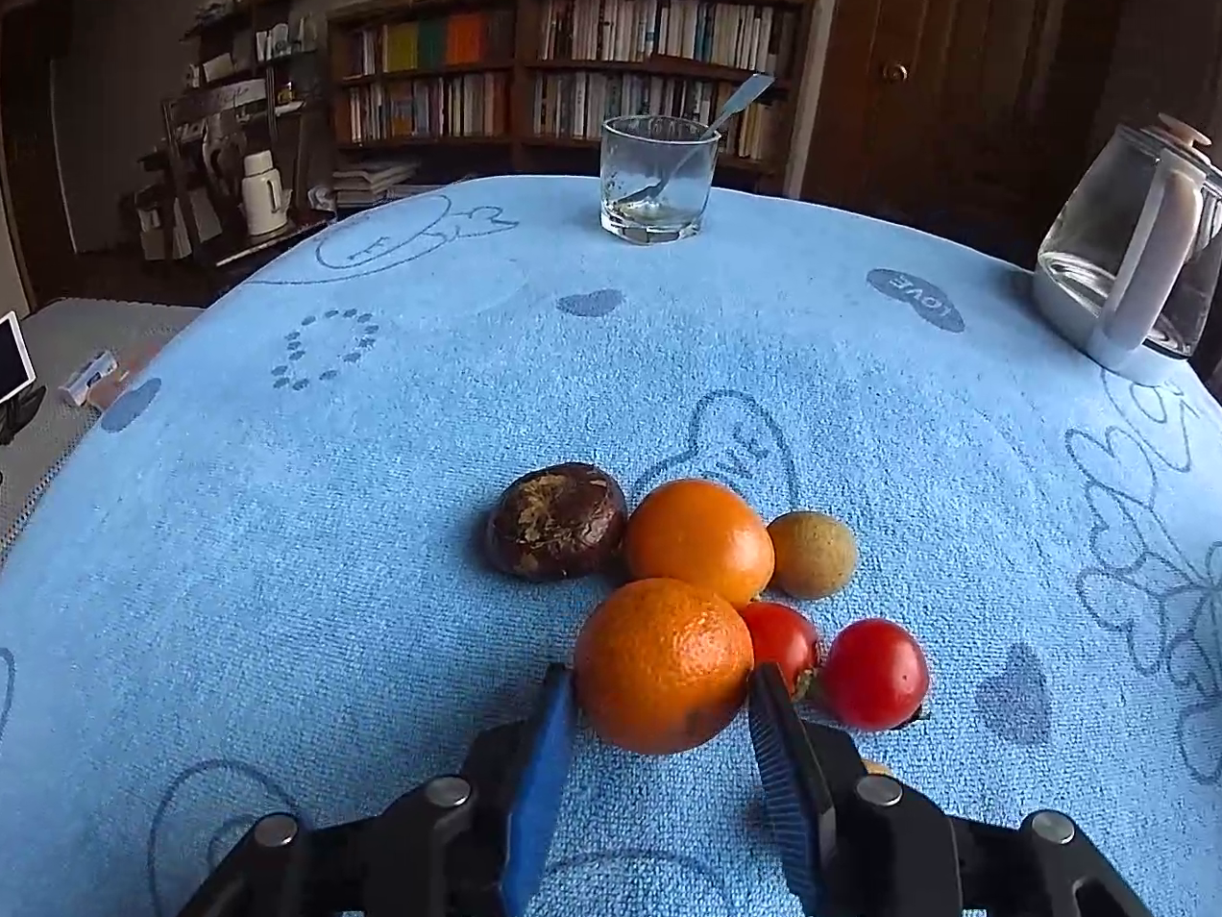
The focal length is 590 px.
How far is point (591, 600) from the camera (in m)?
0.17
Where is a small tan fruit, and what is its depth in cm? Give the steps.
Pixel: (815, 546)
Edge pixels: (810, 511), (816, 598)
Span in the image = √((816 − 810)² + (598 − 511)²) = 87 px
Real span ≈ 2.5 cm
Depth = focal length × real span / span in the image = 590 × 2.5 / 87 = 17.0 cm
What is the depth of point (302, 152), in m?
1.50
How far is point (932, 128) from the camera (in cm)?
131.3
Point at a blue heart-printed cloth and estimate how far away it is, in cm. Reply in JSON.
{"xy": [249, 607], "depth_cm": 14.5}
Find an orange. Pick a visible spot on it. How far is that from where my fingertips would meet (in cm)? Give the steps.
Where the fingertips would meet: at (661, 681), depth ≈ 13.1 cm
Orange: at (666, 655), depth ≈ 11.1 cm
Ahead = object depth − fingertip depth = 11.1 − 13.1 = -2.0 cm
Right of the fingertips ≈ 0.1 cm
Down from the fingertips ≈ -1.0 cm
Straight-line distance = √(ahead² + right² + down²) = √((-2.0)² + 0.1² + (-1.0)²) = 2.2 cm
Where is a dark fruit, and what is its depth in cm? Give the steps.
Pixel: (559, 520)
Edge pixels: (485, 533), (626, 510)
Span in the image = √((626 − 485)² + (533 − 510)²) = 143 px
Real span ≈ 4.0 cm
Depth = focal length × real span / span in the image = 590 × 4.0 / 143 = 16.5 cm
